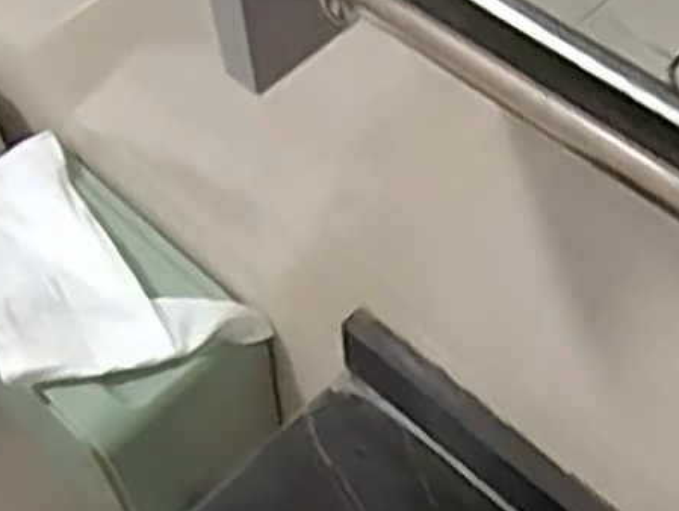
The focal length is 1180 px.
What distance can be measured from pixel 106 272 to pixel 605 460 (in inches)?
13.96

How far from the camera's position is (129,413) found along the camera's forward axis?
73.2 centimetres

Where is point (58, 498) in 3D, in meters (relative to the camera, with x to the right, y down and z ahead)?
(-0.310, 0.268, 1.305)

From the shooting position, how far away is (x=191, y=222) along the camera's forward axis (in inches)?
33.38

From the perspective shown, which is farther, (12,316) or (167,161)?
(167,161)

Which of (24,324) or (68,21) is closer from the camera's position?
(24,324)

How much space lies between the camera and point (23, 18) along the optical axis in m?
0.866

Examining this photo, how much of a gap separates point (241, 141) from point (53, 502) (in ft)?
2.098

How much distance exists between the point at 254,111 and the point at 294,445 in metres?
0.283

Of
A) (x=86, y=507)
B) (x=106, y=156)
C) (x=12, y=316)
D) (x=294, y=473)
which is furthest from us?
(x=86, y=507)

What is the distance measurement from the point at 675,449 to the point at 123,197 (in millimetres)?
462

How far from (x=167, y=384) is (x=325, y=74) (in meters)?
0.237

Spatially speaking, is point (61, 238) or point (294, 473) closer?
point (294, 473)

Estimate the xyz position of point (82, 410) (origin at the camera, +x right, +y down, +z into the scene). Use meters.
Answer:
(-0.158, 0.095, 0.728)

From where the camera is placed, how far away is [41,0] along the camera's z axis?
2.870 ft

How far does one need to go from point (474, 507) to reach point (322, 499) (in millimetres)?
79

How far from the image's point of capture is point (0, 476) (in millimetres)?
1276

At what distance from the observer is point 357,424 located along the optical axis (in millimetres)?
632

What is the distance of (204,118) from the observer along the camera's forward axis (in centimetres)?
83.3

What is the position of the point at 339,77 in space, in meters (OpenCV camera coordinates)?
(0.000, -0.121, 0.807)

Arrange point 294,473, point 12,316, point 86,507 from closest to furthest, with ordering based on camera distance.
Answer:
point 294,473, point 12,316, point 86,507

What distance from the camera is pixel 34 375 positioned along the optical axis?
711 mm

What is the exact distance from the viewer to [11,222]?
777 millimetres
